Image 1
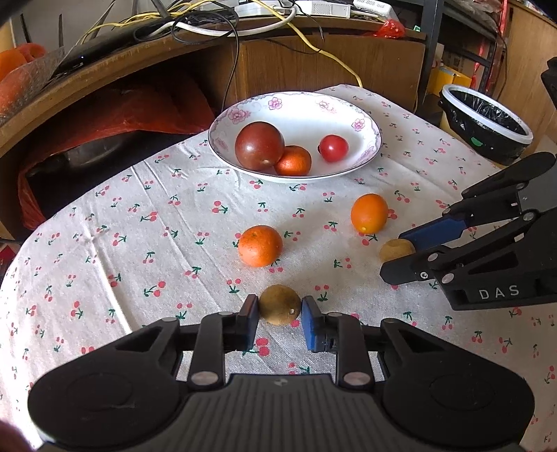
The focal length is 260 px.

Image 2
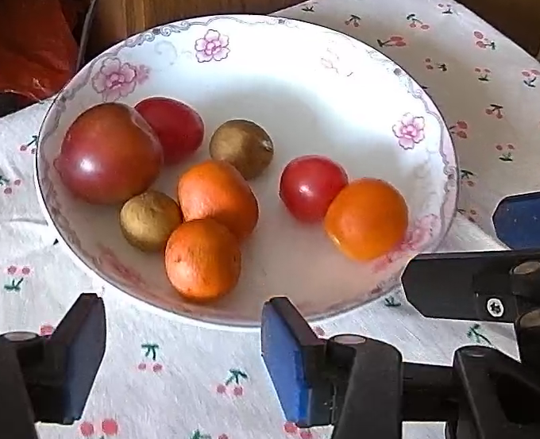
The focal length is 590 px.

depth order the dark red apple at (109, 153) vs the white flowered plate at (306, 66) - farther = The white flowered plate
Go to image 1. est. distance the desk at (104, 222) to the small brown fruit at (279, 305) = 19.6cm
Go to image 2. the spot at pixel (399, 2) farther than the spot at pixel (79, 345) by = 25.6cm
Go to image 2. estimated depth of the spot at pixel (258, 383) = 21.7cm
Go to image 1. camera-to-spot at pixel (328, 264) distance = 19.0cm
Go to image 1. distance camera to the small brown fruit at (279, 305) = 14.3cm
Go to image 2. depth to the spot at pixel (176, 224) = 22.7cm
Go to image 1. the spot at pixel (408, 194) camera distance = 23.1cm
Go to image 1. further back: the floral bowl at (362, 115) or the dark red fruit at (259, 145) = The floral bowl
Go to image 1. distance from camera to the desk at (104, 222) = 21.5cm
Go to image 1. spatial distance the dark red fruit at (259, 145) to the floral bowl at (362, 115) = 15.2cm
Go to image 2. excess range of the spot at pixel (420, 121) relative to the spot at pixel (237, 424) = 6.4cm
